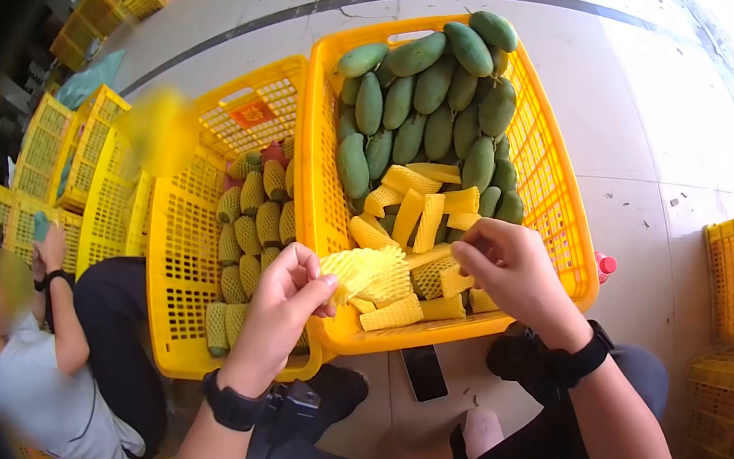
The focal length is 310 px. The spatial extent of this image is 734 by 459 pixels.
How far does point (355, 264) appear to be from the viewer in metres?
0.26

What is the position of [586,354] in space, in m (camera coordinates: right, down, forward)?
(0.152, 0.089, 0.164)

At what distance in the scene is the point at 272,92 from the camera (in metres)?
0.64

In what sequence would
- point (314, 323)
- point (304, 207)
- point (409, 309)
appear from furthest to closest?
point (409, 309) → point (304, 207) → point (314, 323)

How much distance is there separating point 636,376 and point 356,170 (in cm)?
57.6

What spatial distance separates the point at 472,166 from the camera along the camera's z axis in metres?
0.57

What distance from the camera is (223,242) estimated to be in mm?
770

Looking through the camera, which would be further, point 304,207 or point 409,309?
point 409,309

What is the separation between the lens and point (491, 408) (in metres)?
0.57

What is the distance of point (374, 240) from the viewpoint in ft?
1.96

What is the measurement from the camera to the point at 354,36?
557 mm

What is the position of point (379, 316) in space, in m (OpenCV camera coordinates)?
(0.020, 0.156, 0.540)

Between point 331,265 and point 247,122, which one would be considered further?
point 247,122

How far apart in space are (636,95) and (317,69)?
0.95 m

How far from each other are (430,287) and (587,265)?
0.966 feet

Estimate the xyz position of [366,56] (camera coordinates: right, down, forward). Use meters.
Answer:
(-0.018, -0.334, 0.536)

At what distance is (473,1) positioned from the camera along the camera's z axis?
34.44 inches

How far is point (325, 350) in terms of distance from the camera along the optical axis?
0.41 metres

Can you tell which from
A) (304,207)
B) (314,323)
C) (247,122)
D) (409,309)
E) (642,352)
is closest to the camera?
(642,352)

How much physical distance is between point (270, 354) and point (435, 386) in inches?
21.13

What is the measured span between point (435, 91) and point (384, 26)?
7.47 inches

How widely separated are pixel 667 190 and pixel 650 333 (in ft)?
1.42
